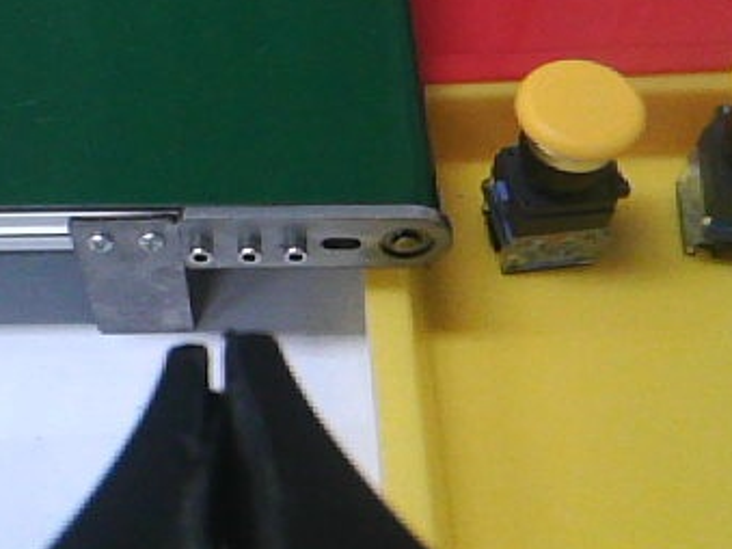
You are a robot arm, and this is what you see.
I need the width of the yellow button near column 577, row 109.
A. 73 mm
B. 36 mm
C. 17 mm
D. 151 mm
B. 36 mm
